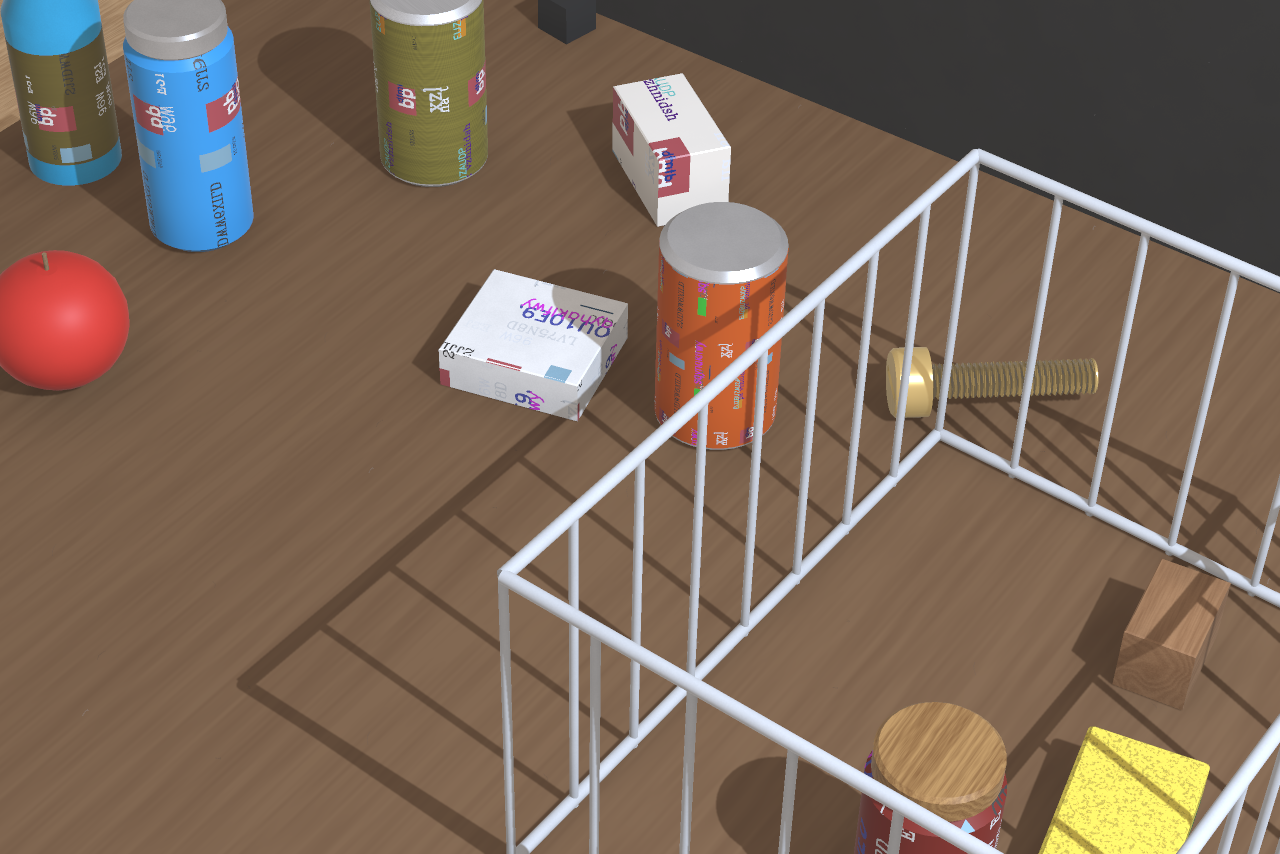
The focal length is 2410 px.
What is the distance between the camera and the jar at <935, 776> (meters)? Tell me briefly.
0.98 meters from the camera.
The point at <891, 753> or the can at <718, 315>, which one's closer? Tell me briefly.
The closer one is the point at <891, 753>.
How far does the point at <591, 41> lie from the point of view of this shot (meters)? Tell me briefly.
I'd say 1.58 meters.
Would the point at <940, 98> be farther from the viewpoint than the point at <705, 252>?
Yes
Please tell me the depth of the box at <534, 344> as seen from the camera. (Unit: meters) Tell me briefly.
Close to 1.31 meters.
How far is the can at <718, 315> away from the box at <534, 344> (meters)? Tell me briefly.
Best guess: 0.13 meters.
